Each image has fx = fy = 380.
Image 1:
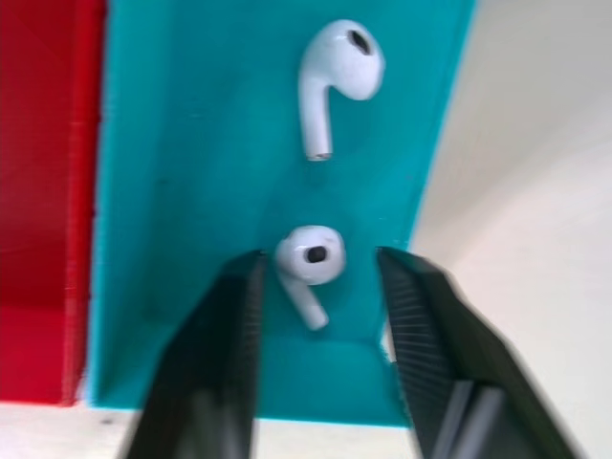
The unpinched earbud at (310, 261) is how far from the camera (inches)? 4.4
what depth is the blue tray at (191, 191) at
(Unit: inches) 4.3
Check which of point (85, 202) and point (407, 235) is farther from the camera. point (407, 235)
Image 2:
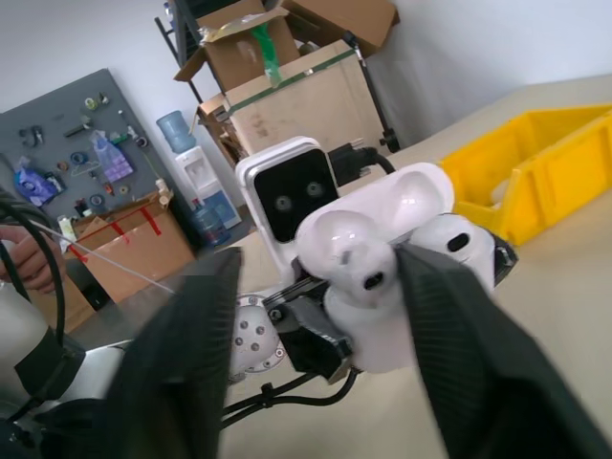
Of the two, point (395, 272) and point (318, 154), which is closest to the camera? point (395, 272)
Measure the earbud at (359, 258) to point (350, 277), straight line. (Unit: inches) 0.2
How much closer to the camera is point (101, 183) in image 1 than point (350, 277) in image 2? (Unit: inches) 0.9
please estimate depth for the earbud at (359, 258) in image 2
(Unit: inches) 3.9
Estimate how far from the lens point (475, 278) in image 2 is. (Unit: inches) 3.0
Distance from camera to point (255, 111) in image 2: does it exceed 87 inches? Nope
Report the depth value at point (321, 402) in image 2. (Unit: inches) 10.8
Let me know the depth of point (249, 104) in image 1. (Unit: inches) 4.2
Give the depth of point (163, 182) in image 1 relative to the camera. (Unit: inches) 4.0
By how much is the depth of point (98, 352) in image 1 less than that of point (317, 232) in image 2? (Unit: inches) 0.8
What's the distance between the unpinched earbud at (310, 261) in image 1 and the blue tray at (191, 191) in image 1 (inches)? 1.6
